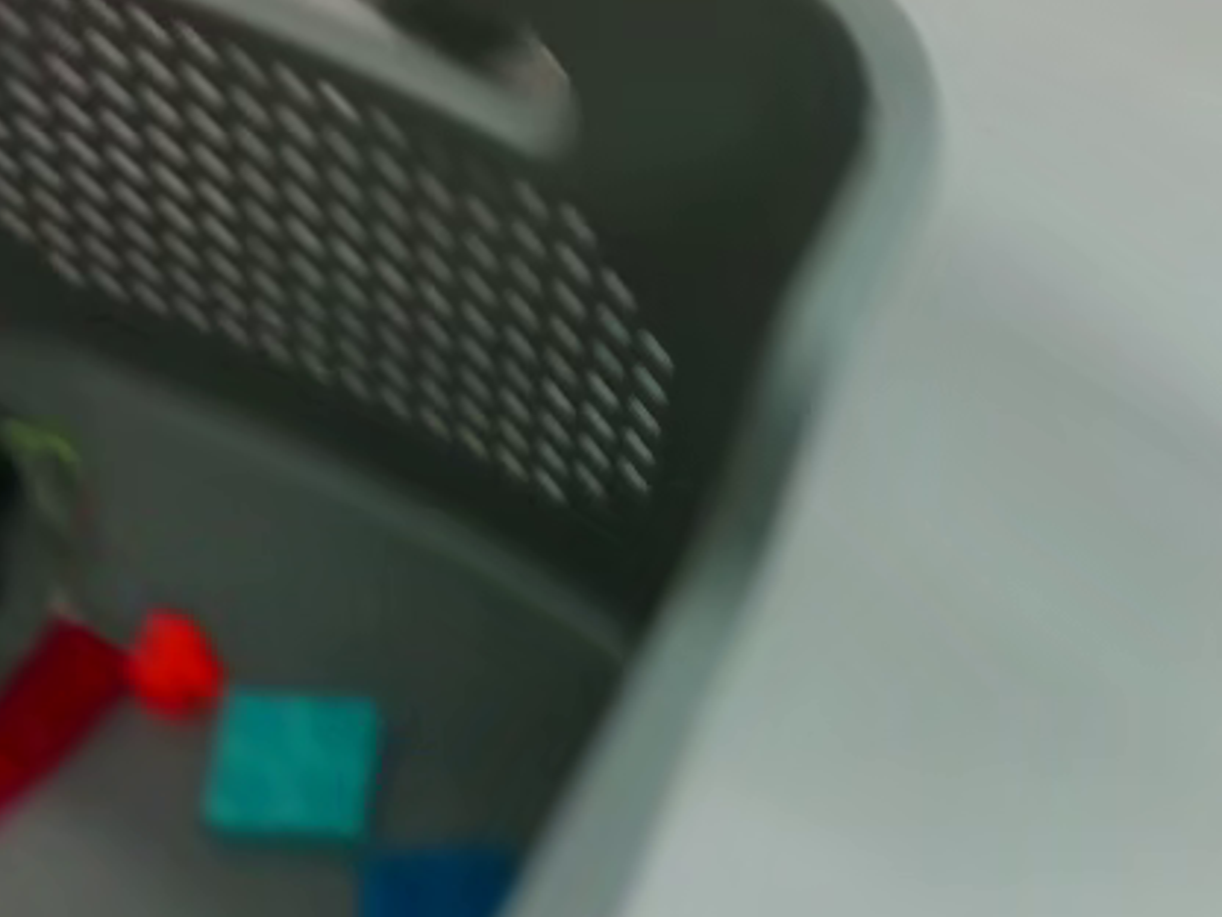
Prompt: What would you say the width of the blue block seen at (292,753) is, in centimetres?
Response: Probably around 3.2 centimetres.

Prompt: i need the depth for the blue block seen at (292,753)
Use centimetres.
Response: The depth is 37.4 centimetres.

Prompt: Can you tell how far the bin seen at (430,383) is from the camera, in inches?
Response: Estimated at 15.1 inches.

